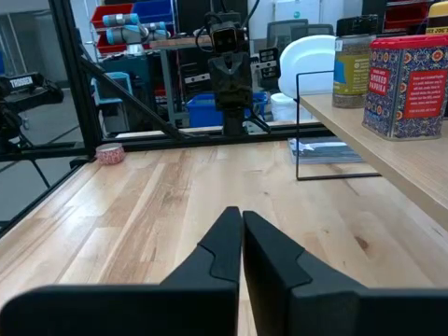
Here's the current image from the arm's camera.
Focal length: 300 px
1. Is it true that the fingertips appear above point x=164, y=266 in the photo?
Yep.
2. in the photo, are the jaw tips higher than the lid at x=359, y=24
Nope.
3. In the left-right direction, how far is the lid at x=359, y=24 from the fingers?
My estimate is 15.6 centimeters right.
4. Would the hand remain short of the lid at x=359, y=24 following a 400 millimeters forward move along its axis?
Nope
